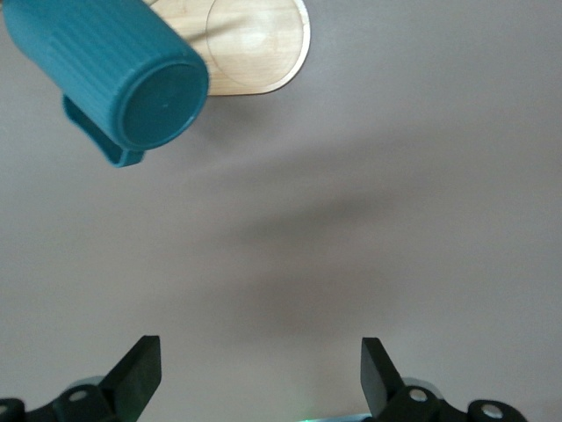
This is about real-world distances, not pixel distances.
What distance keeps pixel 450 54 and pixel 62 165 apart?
54.2 cm

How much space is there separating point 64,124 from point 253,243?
310 mm

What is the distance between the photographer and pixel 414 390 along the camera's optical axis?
0.350 feet

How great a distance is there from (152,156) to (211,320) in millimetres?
277

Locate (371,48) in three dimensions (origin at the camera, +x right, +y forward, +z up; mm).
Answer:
(107, 414, 203)

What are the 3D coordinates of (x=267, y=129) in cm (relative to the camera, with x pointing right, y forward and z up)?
(-2.2, 45.4, 11.3)

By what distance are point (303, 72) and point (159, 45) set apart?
259 millimetres

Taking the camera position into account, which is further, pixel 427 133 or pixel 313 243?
pixel 313 243

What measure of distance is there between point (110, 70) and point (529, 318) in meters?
0.636

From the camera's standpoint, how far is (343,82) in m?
0.429

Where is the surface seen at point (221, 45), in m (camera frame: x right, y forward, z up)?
(-0.076, 0.414, 0.207)

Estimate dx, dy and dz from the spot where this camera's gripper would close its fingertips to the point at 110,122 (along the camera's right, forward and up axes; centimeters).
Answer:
(-9.6, 4.3, 11.9)

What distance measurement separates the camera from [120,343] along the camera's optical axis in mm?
589

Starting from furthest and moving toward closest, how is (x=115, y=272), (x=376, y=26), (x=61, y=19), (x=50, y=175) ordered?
(x=115, y=272) → (x=50, y=175) → (x=376, y=26) → (x=61, y=19)

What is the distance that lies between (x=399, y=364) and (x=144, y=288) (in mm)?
440

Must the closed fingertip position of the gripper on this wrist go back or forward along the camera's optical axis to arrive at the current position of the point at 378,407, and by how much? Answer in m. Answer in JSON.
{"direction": "back", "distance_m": 0.041}

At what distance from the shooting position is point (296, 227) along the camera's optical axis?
0.498 m

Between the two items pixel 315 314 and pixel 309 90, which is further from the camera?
pixel 315 314

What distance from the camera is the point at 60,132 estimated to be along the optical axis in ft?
1.545

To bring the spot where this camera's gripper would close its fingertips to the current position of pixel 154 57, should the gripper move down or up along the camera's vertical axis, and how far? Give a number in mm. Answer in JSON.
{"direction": "up", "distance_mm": 154}

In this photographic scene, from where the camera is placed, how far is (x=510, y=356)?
0.552 meters

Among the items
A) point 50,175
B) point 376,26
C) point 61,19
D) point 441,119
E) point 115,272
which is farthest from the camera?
point 115,272

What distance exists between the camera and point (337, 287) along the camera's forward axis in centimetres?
52.8

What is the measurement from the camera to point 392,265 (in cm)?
51.0

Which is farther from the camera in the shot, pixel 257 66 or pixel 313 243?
pixel 313 243

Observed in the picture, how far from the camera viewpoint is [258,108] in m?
0.445

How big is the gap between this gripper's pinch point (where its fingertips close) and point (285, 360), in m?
0.456
